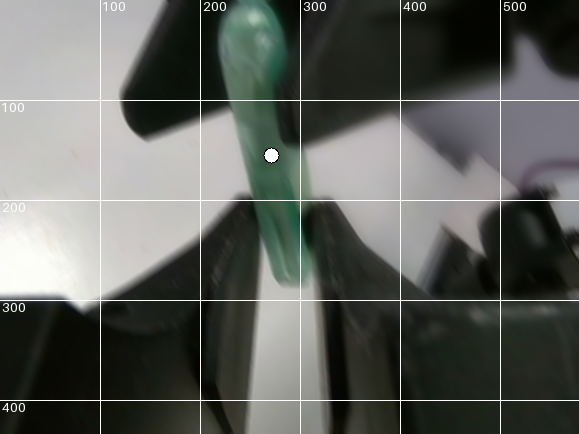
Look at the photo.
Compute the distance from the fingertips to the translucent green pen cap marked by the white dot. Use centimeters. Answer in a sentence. The gap between the jaw tips and the translucent green pen cap marked by the white dot is about 3.3 cm.
